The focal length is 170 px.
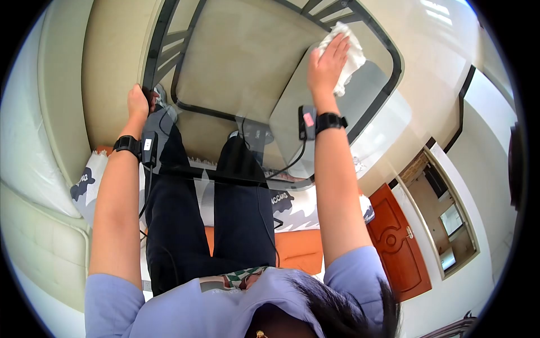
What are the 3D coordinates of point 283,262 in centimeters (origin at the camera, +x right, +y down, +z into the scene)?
(22.1, 85.9, 136.7)

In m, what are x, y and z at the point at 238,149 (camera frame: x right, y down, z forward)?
(-0.086, -0.071, 0.722)

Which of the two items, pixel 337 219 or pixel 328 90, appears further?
pixel 328 90

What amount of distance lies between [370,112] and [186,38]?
2.476 ft

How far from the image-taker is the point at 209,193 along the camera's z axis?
0.846m

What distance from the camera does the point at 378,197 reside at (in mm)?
1986

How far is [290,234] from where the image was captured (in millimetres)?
1362

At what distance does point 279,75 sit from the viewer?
0.768m

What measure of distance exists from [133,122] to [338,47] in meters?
0.469

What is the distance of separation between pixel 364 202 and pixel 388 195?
0.915m

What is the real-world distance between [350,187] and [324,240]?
0.323ft

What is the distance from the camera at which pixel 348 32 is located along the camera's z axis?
0.866 feet

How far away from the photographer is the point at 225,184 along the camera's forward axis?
64.6cm

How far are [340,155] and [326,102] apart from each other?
4.75 inches

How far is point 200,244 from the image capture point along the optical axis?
461mm

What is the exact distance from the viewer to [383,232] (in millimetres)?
2069

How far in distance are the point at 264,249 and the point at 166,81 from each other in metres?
0.807

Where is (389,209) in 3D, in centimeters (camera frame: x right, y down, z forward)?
(186.3, 60.2, 188.6)

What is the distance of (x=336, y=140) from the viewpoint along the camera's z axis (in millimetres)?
296
